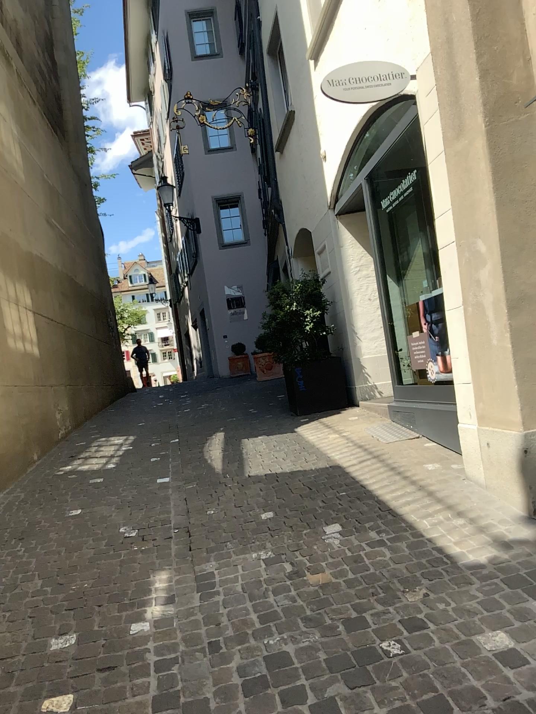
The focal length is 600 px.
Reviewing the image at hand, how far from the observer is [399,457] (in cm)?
452

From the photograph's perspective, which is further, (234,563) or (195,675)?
(234,563)

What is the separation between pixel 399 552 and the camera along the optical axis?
2973mm

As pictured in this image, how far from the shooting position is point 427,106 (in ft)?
12.6

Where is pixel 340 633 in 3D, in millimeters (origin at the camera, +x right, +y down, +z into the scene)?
(284, 1107, 2375)

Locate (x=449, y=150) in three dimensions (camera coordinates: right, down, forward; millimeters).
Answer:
(1059, -1201, 3508)

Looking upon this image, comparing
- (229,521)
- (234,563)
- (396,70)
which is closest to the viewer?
(234,563)

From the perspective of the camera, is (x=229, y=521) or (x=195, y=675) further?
(x=229, y=521)

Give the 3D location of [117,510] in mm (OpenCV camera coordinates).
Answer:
(-1075, 1102, 4230)

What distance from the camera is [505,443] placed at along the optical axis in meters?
3.28

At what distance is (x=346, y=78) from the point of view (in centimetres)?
416

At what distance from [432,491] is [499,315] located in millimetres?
1209

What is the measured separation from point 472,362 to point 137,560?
2.23m

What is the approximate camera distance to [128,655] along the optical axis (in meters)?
2.42

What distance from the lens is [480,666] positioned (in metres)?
2.07

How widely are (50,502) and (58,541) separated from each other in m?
0.88

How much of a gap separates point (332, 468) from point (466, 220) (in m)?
2.03

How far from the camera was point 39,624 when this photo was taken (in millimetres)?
2719

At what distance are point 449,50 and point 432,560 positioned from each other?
284 cm

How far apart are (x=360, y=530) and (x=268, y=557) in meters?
0.54

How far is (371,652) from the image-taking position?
223 cm

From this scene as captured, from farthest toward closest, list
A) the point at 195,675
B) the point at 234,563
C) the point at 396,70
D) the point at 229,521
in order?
the point at 396,70 → the point at 229,521 → the point at 234,563 → the point at 195,675
